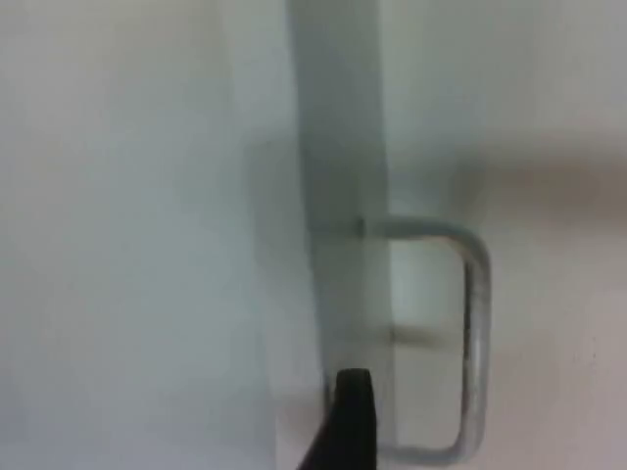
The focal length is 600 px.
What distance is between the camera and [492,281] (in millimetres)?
174

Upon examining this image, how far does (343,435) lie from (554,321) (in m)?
0.102

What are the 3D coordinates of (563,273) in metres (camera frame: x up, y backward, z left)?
(-0.008, -0.166, -0.067)

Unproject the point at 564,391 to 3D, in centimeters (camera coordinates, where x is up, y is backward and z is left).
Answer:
(-4.2, -17.5, -7.2)

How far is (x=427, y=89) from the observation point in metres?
0.167

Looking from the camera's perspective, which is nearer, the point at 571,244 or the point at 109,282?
the point at 571,244

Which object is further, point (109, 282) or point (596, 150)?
point (109, 282)

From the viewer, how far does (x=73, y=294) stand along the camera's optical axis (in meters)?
0.229

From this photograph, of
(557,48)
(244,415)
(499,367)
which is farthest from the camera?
(244,415)

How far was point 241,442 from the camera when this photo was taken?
0.223 meters

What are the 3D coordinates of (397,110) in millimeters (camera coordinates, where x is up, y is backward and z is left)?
(39, -172, -23)

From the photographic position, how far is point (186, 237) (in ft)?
0.683

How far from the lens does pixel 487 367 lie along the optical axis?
7.14 inches

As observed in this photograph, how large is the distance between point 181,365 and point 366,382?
127mm

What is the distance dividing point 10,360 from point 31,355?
1.2 cm

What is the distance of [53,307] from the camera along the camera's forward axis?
0.234m

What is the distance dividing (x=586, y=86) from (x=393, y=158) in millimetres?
53

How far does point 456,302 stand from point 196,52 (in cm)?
11.1

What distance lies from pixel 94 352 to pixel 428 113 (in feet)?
0.506

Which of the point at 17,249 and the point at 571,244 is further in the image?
the point at 17,249

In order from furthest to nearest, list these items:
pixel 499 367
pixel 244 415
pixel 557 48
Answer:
pixel 244 415 → pixel 499 367 → pixel 557 48

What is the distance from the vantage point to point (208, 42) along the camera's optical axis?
0.186 m

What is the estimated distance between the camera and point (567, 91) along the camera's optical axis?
0.499 feet
